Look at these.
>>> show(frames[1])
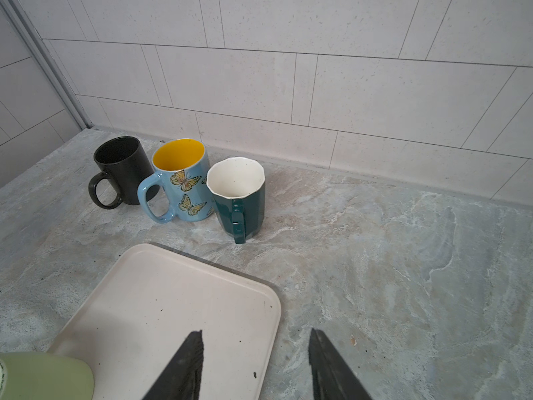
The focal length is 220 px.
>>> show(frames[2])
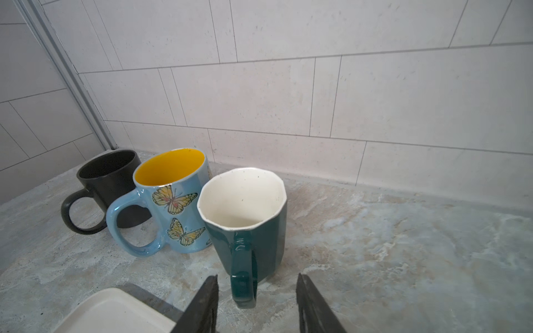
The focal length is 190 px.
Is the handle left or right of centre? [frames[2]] left
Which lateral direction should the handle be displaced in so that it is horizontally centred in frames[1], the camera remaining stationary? right
